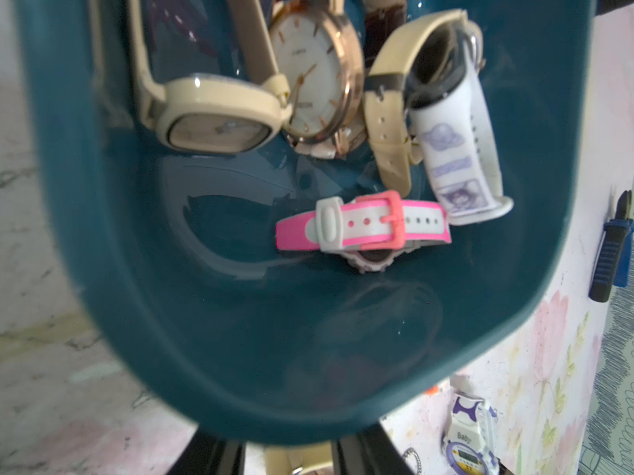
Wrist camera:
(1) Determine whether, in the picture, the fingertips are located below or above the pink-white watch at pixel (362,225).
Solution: In the picture, the fingertips are below the pink-white watch at pixel (362,225).
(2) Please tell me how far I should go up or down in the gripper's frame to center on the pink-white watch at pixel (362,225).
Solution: In the end effector's frame, the vertical correction needed to align with the pink-white watch at pixel (362,225) is 4.9 centimeters up.
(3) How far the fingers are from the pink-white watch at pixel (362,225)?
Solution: The gap between the jaw tips and the pink-white watch at pixel (362,225) is about 5.8 centimeters.
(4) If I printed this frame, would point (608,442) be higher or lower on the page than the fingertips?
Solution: In the frame, point (608,442) appears lower than the fingertips.
